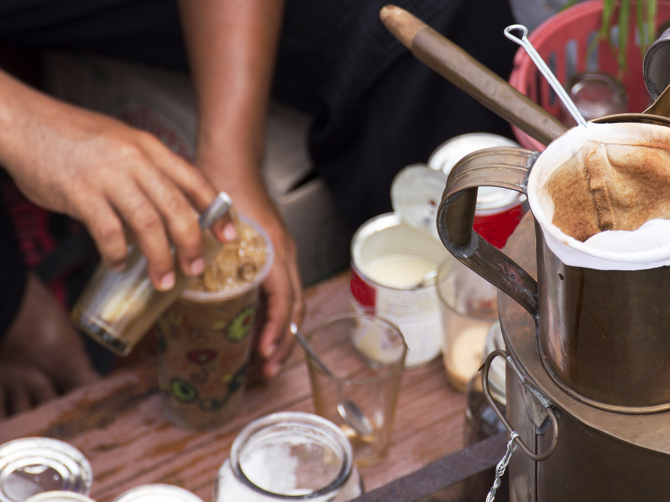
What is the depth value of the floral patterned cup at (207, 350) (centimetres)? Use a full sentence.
In camera coordinates, the floral patterned cup at (207, 350) has a depth of 103.1 cm.
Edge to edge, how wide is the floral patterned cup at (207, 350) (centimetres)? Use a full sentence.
The floral patterned cup at (207, 350) measures 7.3 cm across.
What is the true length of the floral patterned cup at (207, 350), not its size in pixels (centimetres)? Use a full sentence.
The estimate for the length of the floral patterned cup at (207, 350) is 17.2 cm.
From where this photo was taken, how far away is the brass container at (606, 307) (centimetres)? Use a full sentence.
The depth of the brass container at (606, 307) is 68.4 cm.
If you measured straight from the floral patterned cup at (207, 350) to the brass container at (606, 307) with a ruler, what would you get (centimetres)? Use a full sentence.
The distance of the floral patterned cup at (207, 350) from the brass container at (606, 307) is about 45.0 cm.
